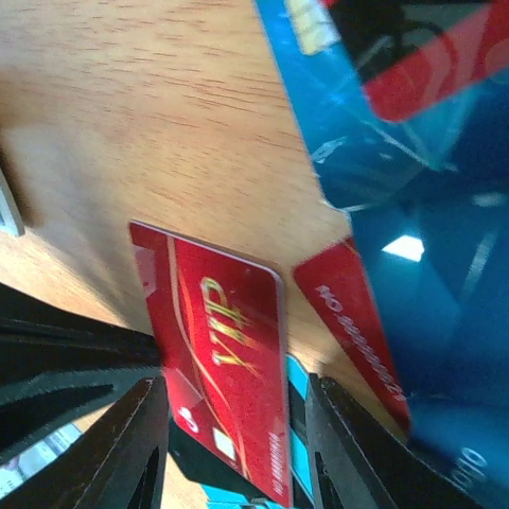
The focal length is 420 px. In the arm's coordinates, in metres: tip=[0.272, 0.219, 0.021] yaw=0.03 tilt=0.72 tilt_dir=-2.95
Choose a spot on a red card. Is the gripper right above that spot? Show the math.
Red card: at (214, 302)
Spot straight below the gripper: (270, 368)
Gap right in the picture ≈ -0.018 m
Gap up in the picture ≈ 0.012 m
Picture right, in the arm's axes = (cos(yaw), sin(yaw)) = (cos(0.03), sin(0.03)) = (1.000, 0.030)
Picture up, in the arm's axes = (-sin(yaw), cos(yaw)) = (-0.030, 1.000)
Move = gap right × picture right + gap up × picture up = -0.018 × (1.000, 0.030) + 0.012 × (-0.030, 1.000) = (-0.018, 0.011) m
Goal = tip + move = (0.272, 0.219) + (-0.018, 0.011) = (0.254, 0.230) m
Distance to move = √((-0.018)² + 0.011²) = 0.021 m
Lined up (within 0.02 m)? 0.021 ≥ 0.02, so no
